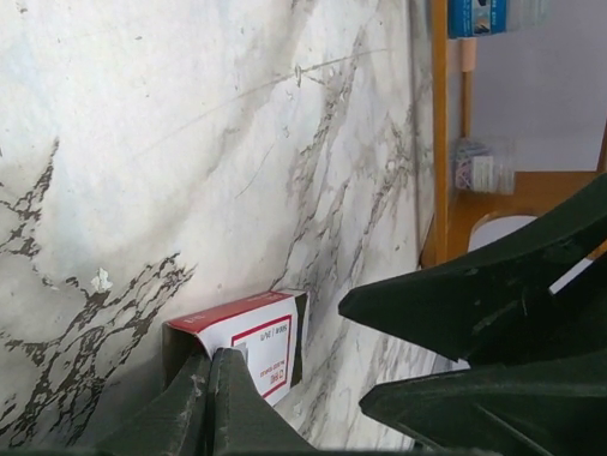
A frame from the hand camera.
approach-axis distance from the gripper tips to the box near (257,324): 1.9 cm.
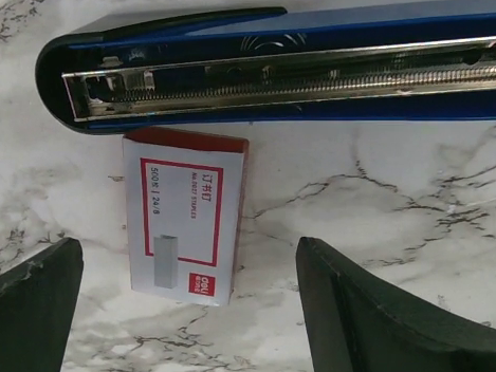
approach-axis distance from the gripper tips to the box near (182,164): 1.9 cm.
